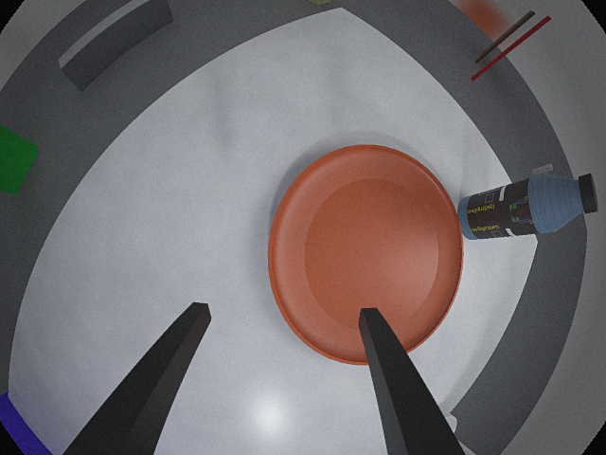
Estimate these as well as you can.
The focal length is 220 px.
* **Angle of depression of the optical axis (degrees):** 79 degrees
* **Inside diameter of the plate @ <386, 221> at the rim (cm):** 18.9 cm
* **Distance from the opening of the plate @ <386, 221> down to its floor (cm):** 1.1 cm
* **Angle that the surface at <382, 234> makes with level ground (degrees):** 0 degrees
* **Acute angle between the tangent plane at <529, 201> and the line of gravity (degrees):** 0 degrees
